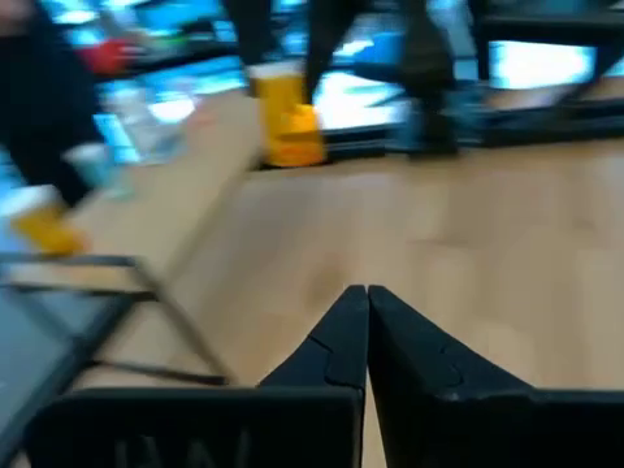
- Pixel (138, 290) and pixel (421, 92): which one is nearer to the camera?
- Pixel (138, 290)
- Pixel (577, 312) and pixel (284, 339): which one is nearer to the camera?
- Pixel (577, 312)
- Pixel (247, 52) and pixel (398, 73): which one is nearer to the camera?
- Pixel (247, 52)
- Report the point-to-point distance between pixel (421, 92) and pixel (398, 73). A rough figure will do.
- 45 mm
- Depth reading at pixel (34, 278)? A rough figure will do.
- 392 mm
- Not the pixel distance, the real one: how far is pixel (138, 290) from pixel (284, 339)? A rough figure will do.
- 169 mm
